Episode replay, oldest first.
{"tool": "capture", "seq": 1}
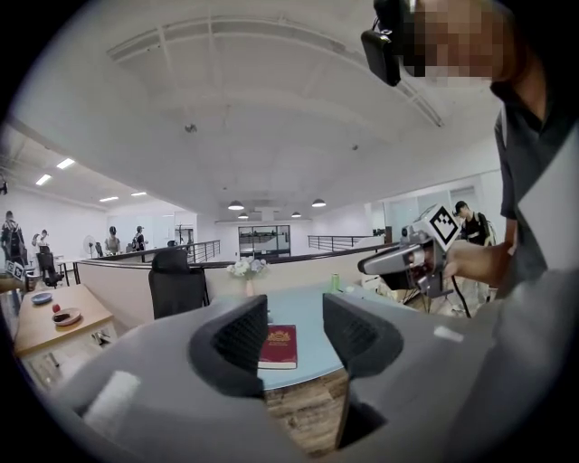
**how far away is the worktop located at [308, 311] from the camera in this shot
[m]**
about 0.76 m

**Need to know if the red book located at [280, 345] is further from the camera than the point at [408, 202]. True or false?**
false

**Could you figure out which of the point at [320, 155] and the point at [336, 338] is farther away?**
the point at [320, 155]

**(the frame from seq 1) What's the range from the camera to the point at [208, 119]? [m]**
about 1.95 m

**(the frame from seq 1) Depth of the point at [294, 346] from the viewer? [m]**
about 0.44 m

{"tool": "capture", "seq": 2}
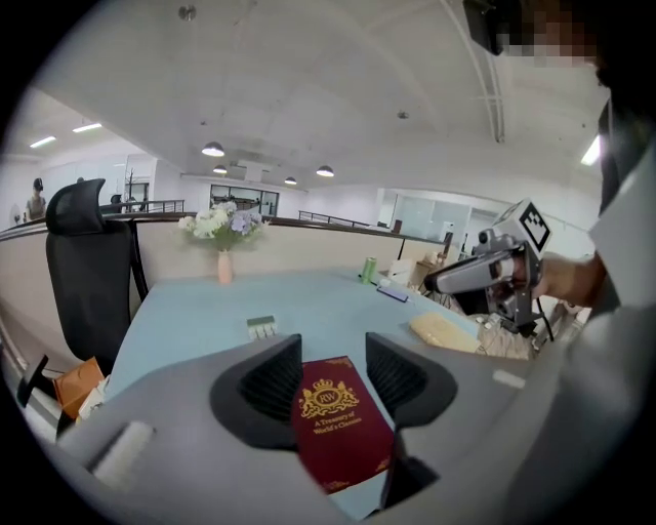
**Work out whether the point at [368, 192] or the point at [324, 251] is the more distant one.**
the point at [368, 192]

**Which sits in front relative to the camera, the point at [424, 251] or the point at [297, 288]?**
the point at [297, 288]

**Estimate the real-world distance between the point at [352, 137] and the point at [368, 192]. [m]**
about 1.73 m

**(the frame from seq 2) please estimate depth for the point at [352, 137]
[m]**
about 3.52 m

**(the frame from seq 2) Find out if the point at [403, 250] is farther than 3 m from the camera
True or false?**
false

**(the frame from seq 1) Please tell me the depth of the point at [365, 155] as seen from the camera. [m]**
about 3.54 m

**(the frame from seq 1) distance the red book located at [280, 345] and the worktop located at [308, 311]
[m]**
about 0.35 m

